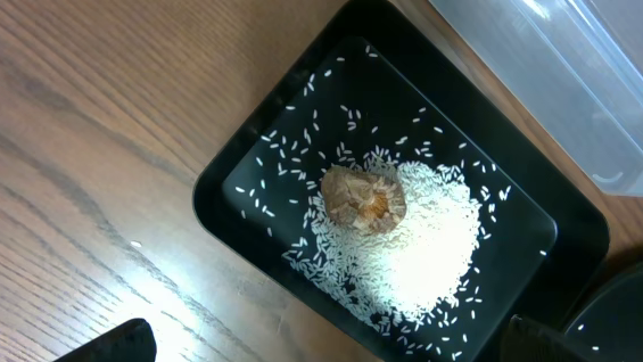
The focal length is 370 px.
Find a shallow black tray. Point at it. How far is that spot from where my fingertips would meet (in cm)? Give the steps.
Where the fingertips would meet: pixel (325, 336), depth ≈ 9.5 cm
Shallow black tray: pixel (396, 81), depth ≈ 28.1 cm
Forward = object depth - fingertip depth = 28.1 - 9.5 = 18.6 cm
Right of the fingertips ≈ 5.2 cm
Down from the fingertips ≈ -12.8 cm
Total distance = √(forward² + right² + down²) = √(18.6² + 5.2² + (-12.8)²) = 23.2 cm
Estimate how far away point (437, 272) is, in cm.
29.5
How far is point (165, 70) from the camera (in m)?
0.25
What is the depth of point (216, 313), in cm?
26.1
